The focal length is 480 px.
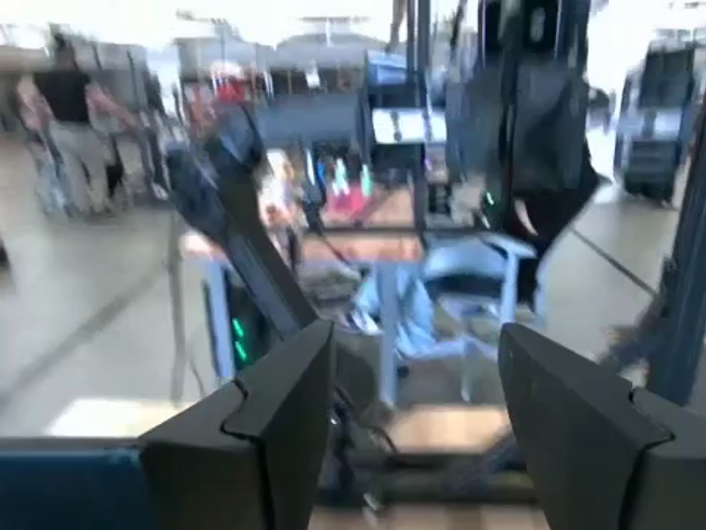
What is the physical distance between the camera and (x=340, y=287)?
2.650 meters

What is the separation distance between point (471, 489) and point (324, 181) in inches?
51.93

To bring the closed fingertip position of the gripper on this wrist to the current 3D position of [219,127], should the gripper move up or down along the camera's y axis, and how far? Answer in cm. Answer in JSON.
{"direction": "up", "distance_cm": 14.8}

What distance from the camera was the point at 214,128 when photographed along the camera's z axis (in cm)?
45.5

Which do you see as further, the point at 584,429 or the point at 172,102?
the point at 172,102

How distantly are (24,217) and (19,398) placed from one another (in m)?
3.449

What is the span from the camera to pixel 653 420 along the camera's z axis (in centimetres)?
6.1

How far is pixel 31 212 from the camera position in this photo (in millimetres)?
5012

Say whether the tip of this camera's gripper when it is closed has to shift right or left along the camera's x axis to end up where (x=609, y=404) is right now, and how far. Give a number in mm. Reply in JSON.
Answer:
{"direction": "right", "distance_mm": 21}

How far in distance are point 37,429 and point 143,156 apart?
371.2 centimetres

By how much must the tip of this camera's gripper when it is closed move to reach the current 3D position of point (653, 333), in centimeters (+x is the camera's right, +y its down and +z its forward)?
(27.7, 4.7, 33.7)

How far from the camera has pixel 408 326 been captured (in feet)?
6.976

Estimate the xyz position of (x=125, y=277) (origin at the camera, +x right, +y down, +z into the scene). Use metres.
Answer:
(-1.641, 0.091, 3.522)

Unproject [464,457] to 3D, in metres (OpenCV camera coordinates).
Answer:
(0.126, 0.218, 0.531)

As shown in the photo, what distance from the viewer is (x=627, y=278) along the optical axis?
3.474 m

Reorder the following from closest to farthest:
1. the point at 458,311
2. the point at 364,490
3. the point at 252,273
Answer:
1. the point at 252,273
2. the point at 364,490
3. the point at 458,311

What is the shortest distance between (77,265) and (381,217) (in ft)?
9.858

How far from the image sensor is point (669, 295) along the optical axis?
43.4 cm

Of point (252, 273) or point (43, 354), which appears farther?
point (43, 354)

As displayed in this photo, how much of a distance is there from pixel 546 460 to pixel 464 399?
83.42 inches

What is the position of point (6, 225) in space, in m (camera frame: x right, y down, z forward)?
(-3.248, -0.366, 4.603)

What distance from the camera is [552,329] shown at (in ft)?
8.923

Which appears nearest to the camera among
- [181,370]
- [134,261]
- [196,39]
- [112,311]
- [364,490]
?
[364,490]

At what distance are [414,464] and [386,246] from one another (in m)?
0.985

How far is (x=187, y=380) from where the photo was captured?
2.292 m

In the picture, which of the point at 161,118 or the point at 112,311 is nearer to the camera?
the point at 112,311

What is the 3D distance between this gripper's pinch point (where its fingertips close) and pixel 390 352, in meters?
1.583
